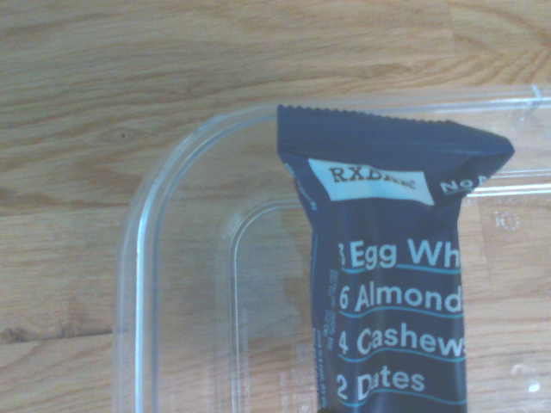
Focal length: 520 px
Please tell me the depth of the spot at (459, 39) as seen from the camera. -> 230 mm
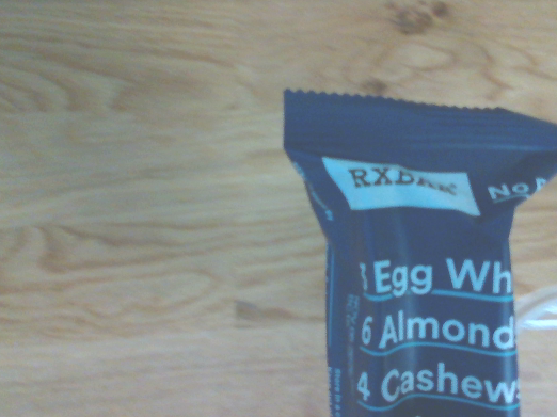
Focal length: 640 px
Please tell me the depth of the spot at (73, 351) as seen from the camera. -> 270 mm
